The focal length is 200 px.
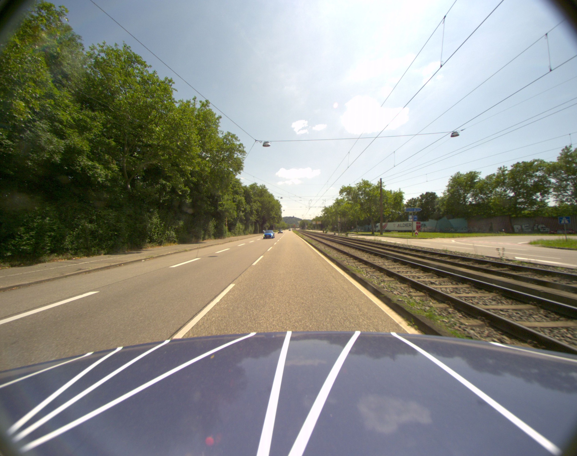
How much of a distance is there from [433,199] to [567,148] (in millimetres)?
30793

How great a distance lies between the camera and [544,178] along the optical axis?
4479 centimetres

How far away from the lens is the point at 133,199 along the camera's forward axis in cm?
1634

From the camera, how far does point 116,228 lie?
14.0 metres

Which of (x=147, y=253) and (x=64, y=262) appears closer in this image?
(x=64, y=262)

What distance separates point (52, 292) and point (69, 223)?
7464mm

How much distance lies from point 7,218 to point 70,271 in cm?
383

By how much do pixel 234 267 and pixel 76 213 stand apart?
1088cm

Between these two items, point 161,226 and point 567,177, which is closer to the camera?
point 161,226

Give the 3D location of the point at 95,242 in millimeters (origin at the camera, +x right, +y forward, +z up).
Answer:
(-12137, 12692, -764)

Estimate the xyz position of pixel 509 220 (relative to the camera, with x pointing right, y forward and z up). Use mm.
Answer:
(55288, 50933, 2541)

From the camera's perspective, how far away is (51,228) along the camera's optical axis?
414 inches

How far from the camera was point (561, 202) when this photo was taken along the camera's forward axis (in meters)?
45.9

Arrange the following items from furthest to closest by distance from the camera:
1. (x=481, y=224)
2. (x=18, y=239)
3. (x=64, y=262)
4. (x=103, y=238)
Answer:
1. (x=481, y=224)
2. (x=103, y=238)
3. (x=64, y=262)
4. (x=18, y=239)

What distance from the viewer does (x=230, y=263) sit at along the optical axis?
10493mm

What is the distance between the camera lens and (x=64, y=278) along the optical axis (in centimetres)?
773

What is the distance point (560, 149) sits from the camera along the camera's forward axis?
42.7 meters

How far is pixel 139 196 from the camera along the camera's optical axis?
16.5 metres

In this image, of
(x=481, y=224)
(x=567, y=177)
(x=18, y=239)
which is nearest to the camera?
(x=18, y=239)

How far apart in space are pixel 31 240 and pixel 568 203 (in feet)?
267

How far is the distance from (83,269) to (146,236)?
322 inches

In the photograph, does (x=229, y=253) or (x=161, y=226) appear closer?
(x=229, y=253)

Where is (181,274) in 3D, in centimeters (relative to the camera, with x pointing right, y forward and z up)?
(-441, 828, -180)
